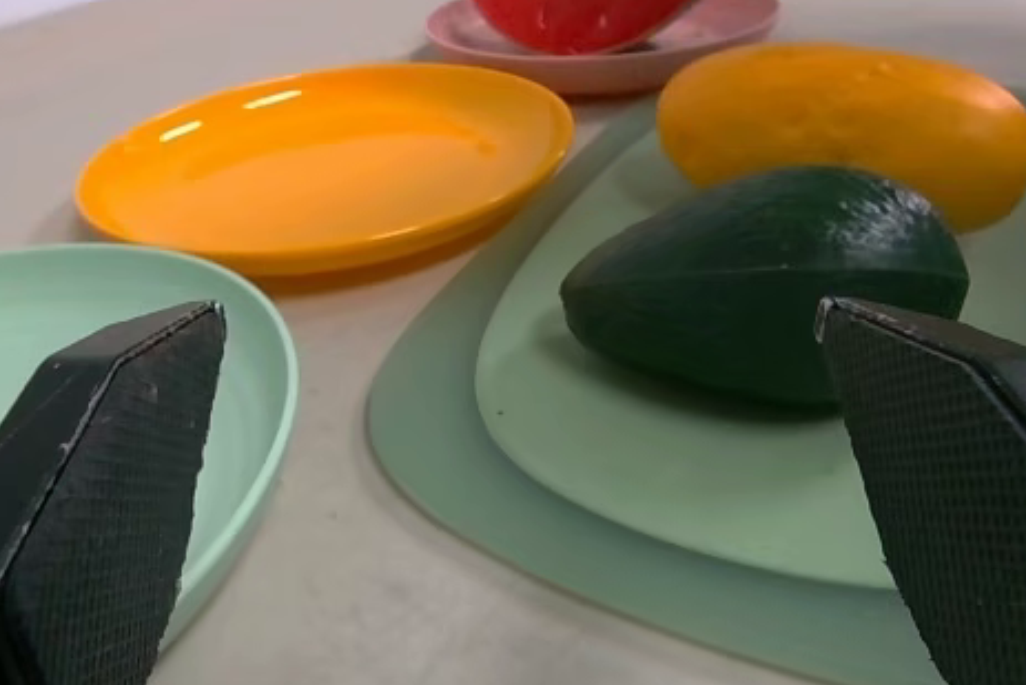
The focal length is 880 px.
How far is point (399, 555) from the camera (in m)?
0.182
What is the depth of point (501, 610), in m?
0.167
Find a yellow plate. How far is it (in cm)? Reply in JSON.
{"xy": [326, 171], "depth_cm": 36.6}
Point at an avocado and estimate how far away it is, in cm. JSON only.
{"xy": [701, 295], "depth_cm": 19.4}
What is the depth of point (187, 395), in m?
0.091
